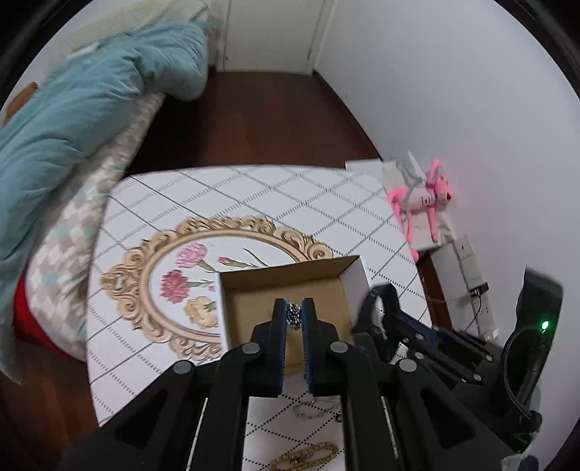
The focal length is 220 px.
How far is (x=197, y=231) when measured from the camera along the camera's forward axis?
12.70 inches

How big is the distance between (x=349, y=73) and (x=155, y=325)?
1764mm

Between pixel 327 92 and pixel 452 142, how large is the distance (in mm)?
1342

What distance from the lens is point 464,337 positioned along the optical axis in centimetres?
15.6

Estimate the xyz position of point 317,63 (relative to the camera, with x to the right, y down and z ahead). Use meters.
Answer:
(0.246, -1.799, 1.624)

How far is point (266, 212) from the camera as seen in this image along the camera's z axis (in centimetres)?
36.2

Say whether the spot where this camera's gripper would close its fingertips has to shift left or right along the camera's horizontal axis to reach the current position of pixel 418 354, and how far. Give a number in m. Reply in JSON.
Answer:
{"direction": "right", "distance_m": 0.090}

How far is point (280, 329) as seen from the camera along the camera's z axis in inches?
3.59

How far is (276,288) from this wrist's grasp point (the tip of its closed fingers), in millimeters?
177

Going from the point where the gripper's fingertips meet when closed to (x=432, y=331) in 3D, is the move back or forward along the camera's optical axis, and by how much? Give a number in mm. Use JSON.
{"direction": "forward", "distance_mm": 32}

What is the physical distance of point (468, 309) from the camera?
0.648 metres

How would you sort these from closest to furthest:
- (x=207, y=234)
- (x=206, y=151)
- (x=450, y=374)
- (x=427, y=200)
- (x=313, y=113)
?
(x=450, y=374) → (x=207, y=234) → (x=427, y=200) → (x=206, y=151) → (x=313, y=113)

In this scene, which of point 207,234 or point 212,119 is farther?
point 212,119

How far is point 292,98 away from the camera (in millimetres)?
1428

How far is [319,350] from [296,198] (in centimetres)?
33.2

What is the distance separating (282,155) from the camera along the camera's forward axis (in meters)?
1.091

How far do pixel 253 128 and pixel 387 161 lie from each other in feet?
2.579

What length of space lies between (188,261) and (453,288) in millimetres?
939

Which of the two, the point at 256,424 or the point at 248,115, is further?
the point at 248,115

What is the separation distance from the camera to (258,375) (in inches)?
2.70

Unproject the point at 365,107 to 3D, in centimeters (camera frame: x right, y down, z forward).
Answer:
(46.4, -88.3, 115.2)

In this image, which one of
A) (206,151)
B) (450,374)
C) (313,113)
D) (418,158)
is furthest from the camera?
(313,113)

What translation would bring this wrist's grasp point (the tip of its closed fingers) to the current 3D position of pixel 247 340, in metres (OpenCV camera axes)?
(-0.057, 0.087, 0.135)

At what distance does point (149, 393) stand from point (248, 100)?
1.674m

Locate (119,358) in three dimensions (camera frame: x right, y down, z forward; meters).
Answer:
(-0.241, 0.156, 0.209)

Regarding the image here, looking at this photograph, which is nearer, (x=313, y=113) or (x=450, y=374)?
(x=450, y=374)

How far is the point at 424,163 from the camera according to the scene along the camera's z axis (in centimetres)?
81.6
